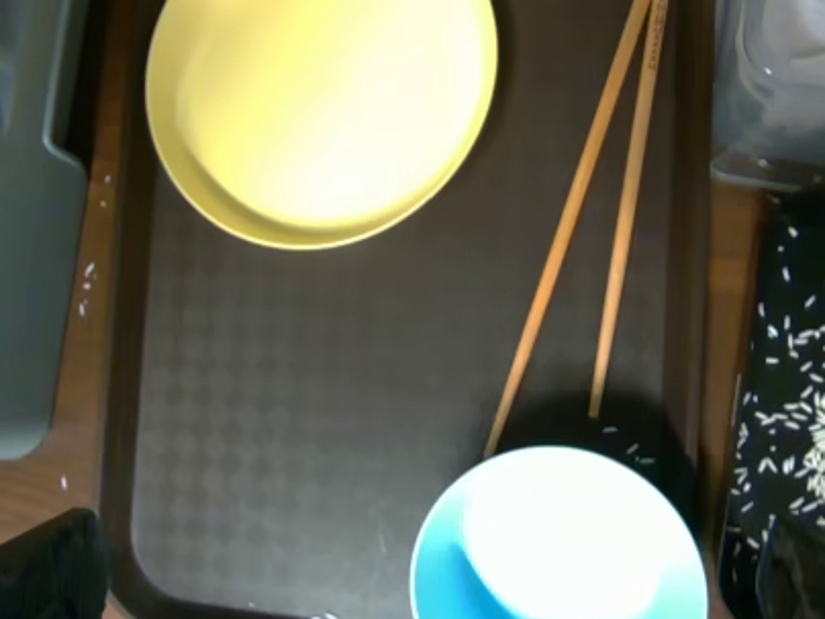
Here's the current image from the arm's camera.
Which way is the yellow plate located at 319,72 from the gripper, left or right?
left

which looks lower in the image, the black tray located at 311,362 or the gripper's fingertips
the gripper's fingertips

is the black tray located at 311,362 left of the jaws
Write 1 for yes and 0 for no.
1

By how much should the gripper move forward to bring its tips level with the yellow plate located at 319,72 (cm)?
30.0 cm

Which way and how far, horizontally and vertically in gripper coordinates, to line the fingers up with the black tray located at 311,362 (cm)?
left by 6.0 cm; down by 8.8 cm

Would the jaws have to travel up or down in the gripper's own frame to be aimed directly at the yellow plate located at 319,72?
up

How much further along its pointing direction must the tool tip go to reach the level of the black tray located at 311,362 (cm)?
23.4 cm

